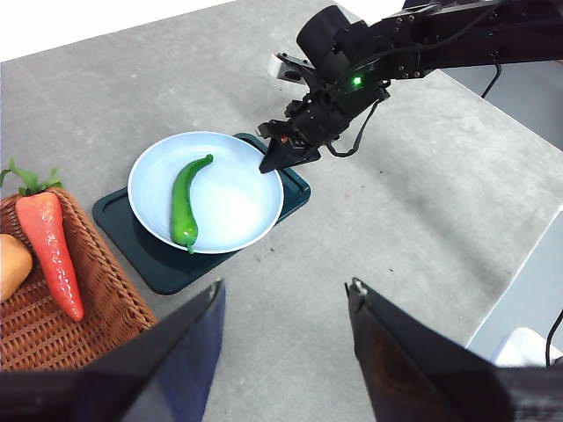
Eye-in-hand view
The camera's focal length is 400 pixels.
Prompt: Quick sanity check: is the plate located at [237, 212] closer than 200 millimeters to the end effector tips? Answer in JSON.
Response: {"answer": false}

